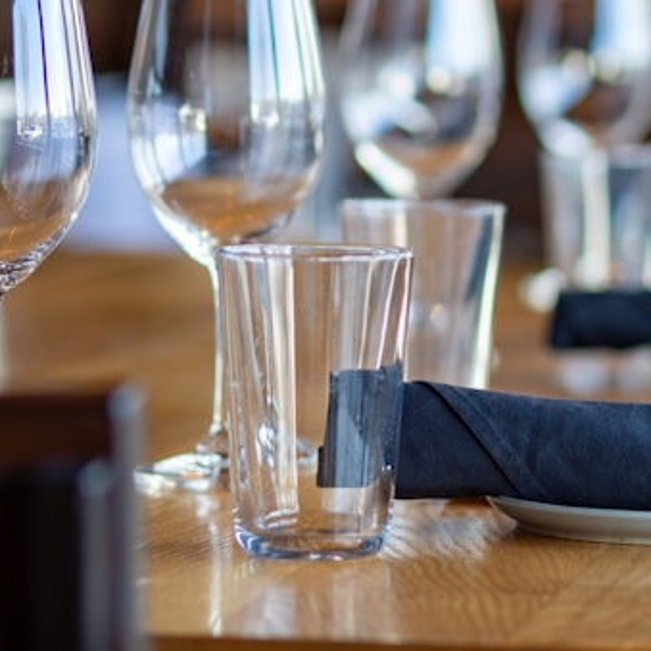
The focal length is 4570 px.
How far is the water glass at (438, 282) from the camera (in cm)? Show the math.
Edge pixels: (422, 201), (422, 380)
Physical span ~ 8.0 cm
Apparent span = 380 - 201 = 179 px
Depth = focal length * physical span / apparent span = 4570 * 8.0 / 179 = 204.2 cm
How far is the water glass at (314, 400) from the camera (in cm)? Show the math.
Edge pixels: (314, 245), (314, 558)
Physical span ~ 12.1 cm
Apparent span = 558 - 245 = 313 px
Depth = focal length * physical span / apparent span = 4570 * 12.1 / 313 = 176.7 cm
